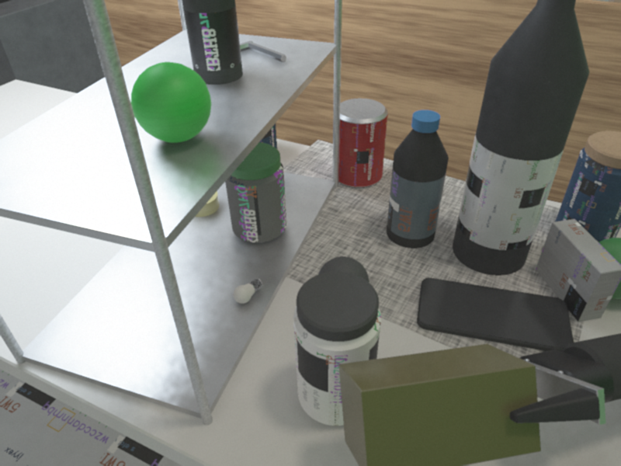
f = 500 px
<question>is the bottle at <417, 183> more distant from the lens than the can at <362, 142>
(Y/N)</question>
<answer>N</answer>
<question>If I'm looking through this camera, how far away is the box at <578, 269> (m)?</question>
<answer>0.518 m</answer>
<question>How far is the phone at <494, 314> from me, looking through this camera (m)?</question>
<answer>0.530 m</answer>
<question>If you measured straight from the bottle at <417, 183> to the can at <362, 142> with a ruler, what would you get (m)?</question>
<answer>0.143 m</answer>
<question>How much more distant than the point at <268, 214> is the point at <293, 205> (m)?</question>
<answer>0.092 m</answer>
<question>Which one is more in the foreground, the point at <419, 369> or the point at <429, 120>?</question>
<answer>the point at <419, 369></answer>
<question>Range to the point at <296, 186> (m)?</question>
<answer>0.726 m</answer>
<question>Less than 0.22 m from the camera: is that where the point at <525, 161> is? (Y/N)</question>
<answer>N</answer>
